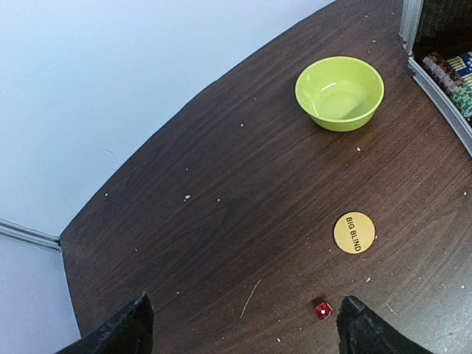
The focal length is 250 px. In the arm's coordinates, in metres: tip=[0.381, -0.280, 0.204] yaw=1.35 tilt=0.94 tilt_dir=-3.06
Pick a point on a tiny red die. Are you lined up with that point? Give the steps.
Tiny red die: at (323, 310)
Going straight down, the gripper lands at: (309, 300)
Error right in the picture ≈ 0.016 m
Error up in the picture ≈ -0.012 m
Picture right, in the arm's axes = (cos(yaw), sin(yaw)) = (cos(1.35), sin(1.35)) = (0.219, 0.976)
Picture up, in the arm's axes = (-sin(yaw), cos(yaw)) = (-0.976, 0.219)
Move = error right × picture right + error up × picture up = 0.016 × (0.219, 0.976) + (-0.012) × (-0.976, 0.219) = (0.015, 0.013) m
Target = tip + move = (0.381, -0.280) + (0.015, 0.013) = (0.396, -0.267) m
Distance to move = √(0.015² + 0.013²) = 0.01985 m
Lined up (within 0.02 m)? 0.01985 < 0.02, so yes
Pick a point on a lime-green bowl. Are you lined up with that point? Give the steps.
Lime-green bowl: at (340, 90)
Going straight down, the gripper lands at: (309, 300)
Error right in the picture ≈ 0.079 m
Error up in the picture ≈ 0.268 m
Picture right, in the arm's axes = (cos(yaw), sin(yaw)) = (cos(1.35), sin(1.35)) = (0.219, 0.976)
Picture up, in the arm's axes = (-sin(yaw), cos(yaw)) = (-0.976, 0.219)
Move = error right × picture right + error up × picture up = 0.079 × (0.219, 0.976) + 0.268 × (-0.976, 0.219) = (-0.244, 0.136) m
Target = tip + move = (0.381, -0.280) + (-0.244, 0.136) = (0.137, -0.144) m
Distance to move = √((-0.244)² + 0.136²) = 0.279 m
Lined up (within 0.02 m)? 0.279 ≥ 0.02, so no
